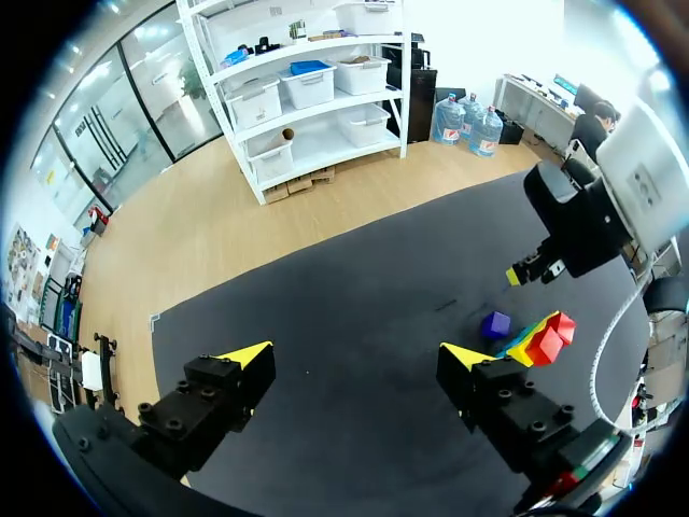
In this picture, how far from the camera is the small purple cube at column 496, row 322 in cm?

26.3

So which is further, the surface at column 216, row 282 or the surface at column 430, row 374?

surface at column 216, row 282

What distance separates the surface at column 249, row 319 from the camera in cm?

32.1

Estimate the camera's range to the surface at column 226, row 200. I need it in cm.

147.8

